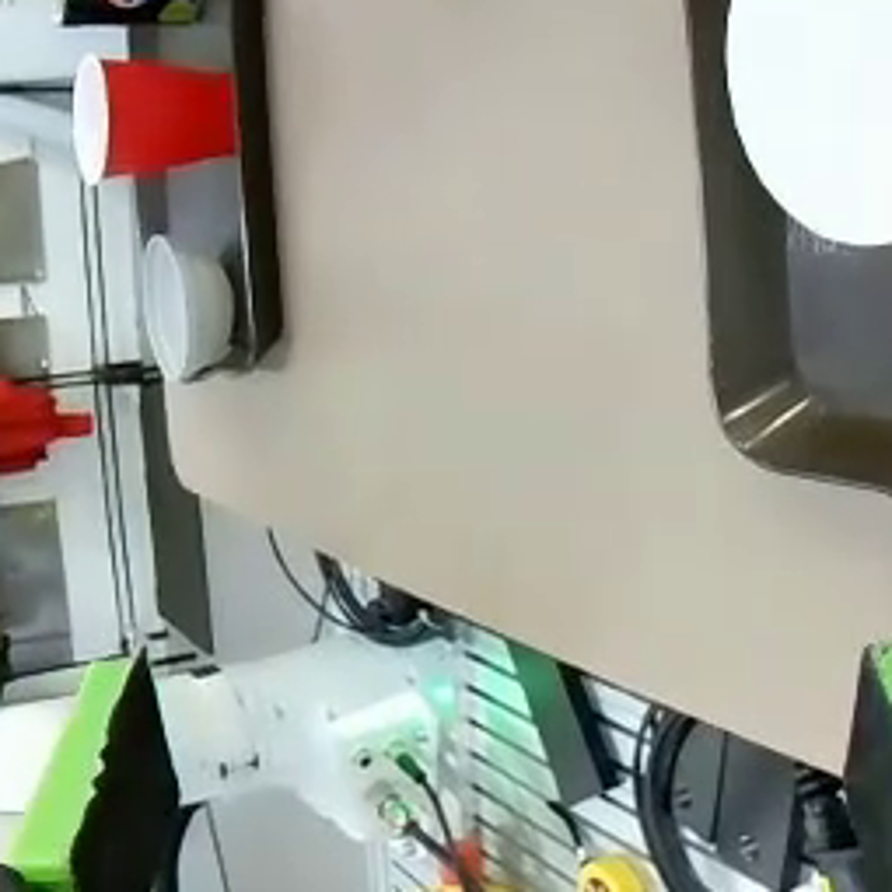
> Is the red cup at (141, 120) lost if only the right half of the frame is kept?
Yes
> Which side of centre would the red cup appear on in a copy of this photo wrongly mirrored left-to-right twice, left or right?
Left
